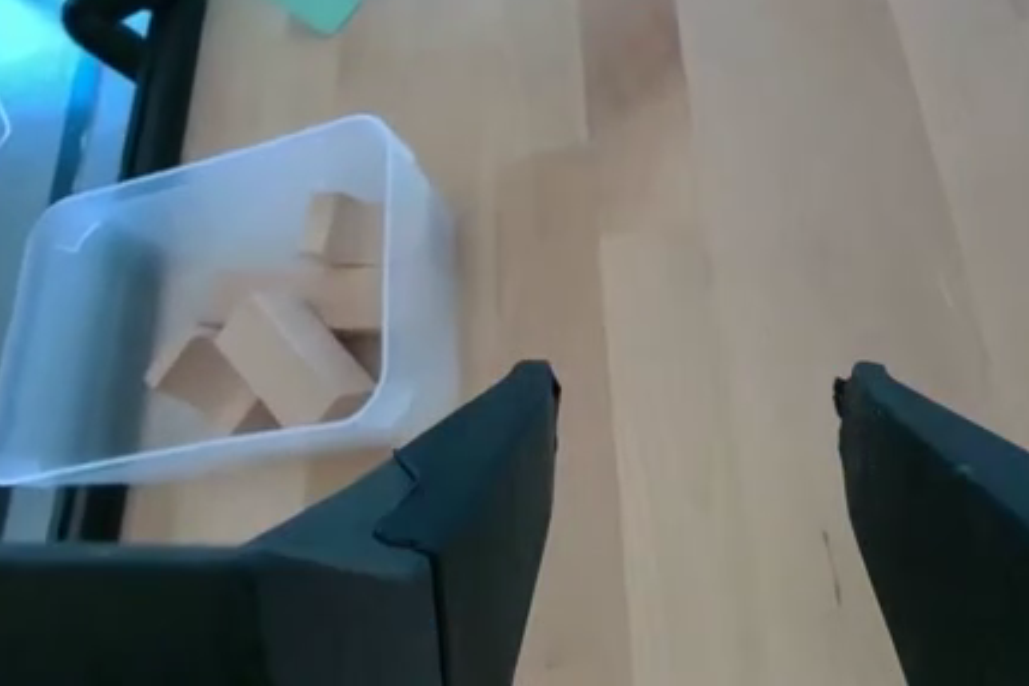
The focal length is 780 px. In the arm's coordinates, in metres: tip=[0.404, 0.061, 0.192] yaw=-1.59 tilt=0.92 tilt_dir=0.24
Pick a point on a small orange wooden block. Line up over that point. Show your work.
Small orange wooden block: at (193, 375)
Spot straight below the gripper: (834, 584)
Offset right in the picture ≈ -0.268 m
Offset up in the picture ≈ 0.096 m
Picture right, in the arm's axes = (cos(yaw), sin(yaw)) = (cos(-1.59), sin(-1.59)) = (-0.019, -1.000)
Picture up, in the arm's axes = (-sin(yaw), cos(yaw)) = (1.000, -0.019)
Move = offset right × picture right + offset up × picture up = -0.268 × (-0.019, -1.000) + 0.096 × (1.000, -0.019) = (0.101, 0.266) m
Target = tip + move = (0.404, 0.061) + (0.101, 0.266) = (0.505, 0.327) m
Distance to move = √(0.101² + 0.266²) = 0.285 m
Lined up before the move (within 0.02 m)? 0.285 ≥ 0.02, so no
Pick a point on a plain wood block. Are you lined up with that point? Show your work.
Plain wood block: at (281, 351)
Spot straight below the gripper: (834, 584)
Offset right in the picture ≈ -0.207 m
Offset up in the picture ≈ 0.093 m
Picture right, in the arm's axes = (cos(yaw), sin(yaw)) = (cos(-1.59), sin(-1.59)) = (-0.019, -1.000)
Picture up, in the arm's axes = (-sin(yaw), cos(yaw)) = (1.000, -0.019)
Move = offset right × picture right + offset up × picture up = -0.207 × (-0.019, -1.000) + 0.093 × (1.000, -0.019) = (0.097, 0.205) m
Target = tip + move = (0.404, 0.061) + (0.097, 0.205) = (0.501, 0.266) m
Distance to move = √(0.097² + 0.205²) = 0.227 m
Lined up (within 0.02 m)? 0.227 ≥ 0.02, so no
